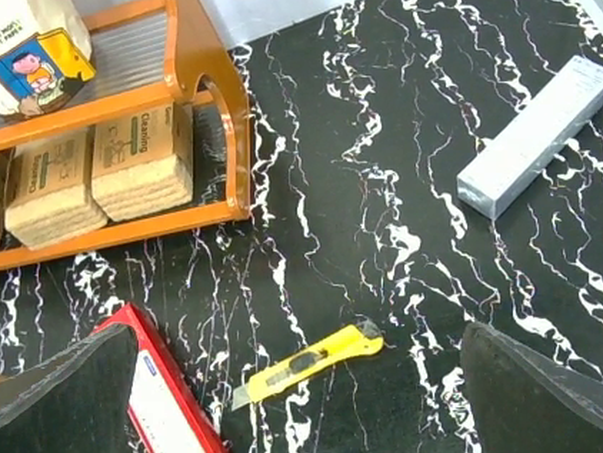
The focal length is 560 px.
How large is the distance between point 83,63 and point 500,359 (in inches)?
20.13

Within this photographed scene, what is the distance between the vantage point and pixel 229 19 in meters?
0.72

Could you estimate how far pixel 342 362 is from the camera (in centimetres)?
49.2

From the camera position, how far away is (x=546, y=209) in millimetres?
509

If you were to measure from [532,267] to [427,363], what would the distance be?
0.12 meters

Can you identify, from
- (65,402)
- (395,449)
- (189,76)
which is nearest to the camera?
(65,402)

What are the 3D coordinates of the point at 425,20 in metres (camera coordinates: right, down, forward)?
(0.145, -0.241, 0.674)

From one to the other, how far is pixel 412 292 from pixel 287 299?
0.391 ft

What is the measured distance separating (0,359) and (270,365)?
1.046 feet

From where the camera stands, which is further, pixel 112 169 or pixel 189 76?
pixel 112 169

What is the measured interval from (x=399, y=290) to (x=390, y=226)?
70 mm

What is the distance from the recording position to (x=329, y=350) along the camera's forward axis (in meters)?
0.50

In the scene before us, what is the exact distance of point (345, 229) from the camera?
561mm

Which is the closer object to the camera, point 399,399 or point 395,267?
point 399,399

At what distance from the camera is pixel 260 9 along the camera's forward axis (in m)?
0.72

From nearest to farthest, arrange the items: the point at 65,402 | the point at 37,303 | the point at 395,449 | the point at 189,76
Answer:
1. the point at 65,402
2. the point at 395,449
3. the point at 189,76
4. the point at 37,303

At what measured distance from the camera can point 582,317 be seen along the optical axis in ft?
1.48

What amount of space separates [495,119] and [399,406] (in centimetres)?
30.6

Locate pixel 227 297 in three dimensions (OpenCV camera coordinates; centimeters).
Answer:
(-7.4, 7.2, 56.1)

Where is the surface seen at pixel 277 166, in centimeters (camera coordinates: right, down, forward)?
(-2.6, -6.5, 62.8)

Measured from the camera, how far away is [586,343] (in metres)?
0.44

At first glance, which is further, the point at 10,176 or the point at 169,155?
the point at 10,176

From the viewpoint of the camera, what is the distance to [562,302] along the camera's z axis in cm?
46.2
